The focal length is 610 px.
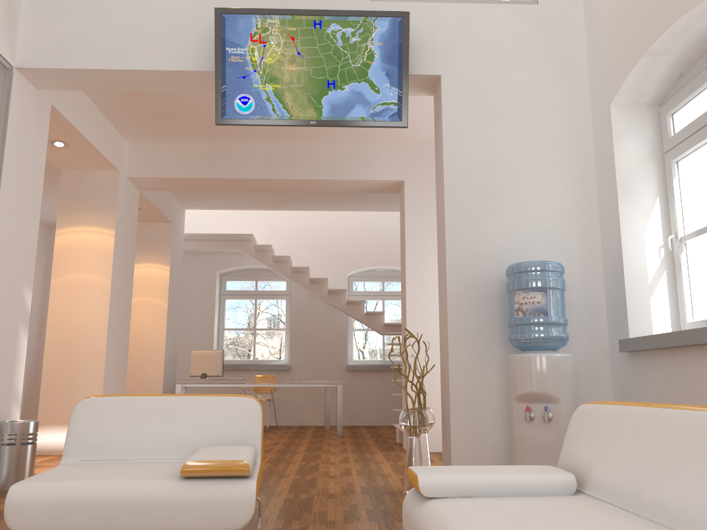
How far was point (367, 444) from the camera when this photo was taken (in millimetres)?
7264

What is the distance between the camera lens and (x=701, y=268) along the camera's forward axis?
4.06 m

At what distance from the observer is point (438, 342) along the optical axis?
6.66m

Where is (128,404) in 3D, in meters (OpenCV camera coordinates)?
(-1.09, 0.68, 2.97)

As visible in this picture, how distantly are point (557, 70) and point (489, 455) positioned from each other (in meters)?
2.87

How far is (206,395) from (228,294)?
8.07 metres

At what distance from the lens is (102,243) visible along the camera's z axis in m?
6.55

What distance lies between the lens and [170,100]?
5.91m

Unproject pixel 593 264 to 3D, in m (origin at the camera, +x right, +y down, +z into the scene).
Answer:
(1.71, 0.00, 4.35)

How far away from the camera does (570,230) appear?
4397 mm

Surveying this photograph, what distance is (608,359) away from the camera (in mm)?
4230

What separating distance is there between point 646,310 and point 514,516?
2.77m

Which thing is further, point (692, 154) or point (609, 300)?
point (609, 300)

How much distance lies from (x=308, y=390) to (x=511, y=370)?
271 inches

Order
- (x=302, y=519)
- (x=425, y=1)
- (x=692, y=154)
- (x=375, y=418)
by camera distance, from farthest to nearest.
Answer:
1. (x=375, y=418)
2. (x=425, y=1)
3. (x=692, y=154)
4. (x=302, y=519)

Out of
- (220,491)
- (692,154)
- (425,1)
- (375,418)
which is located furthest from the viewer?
(375,418)

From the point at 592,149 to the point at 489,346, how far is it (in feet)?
5.46

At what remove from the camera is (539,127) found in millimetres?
4538

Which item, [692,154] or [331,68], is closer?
[692,154]

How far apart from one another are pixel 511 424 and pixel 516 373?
12.9 inches

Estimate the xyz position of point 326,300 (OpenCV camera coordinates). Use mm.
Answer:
(-435, 581, 10013)

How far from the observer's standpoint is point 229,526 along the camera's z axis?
7.59 feet

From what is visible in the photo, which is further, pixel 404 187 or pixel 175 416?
pixel 404 187
